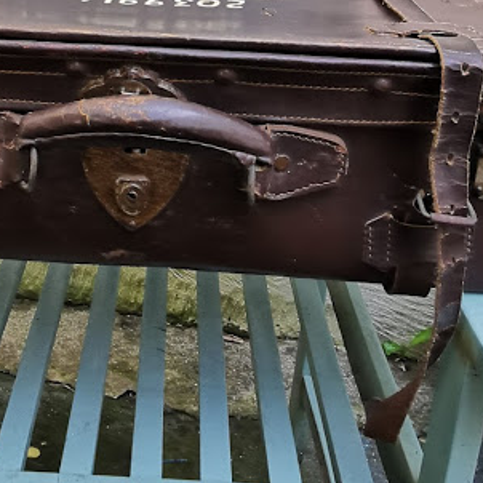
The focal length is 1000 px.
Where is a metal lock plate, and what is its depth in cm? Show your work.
Position in the image: (133, 167)
Opposite edges: (125, 66), (138, 227)
Apparent span = √((138 - 125)² + (227 - 66)²) = 162 px
Physical span ≈ 9.3 cm
Depth = focal length · physical span / apparent span = 1000 · 9.3 / 162 = 57.4 cm
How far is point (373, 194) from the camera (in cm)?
57.7
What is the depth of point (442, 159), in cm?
53.4
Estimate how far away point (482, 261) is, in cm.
57.8
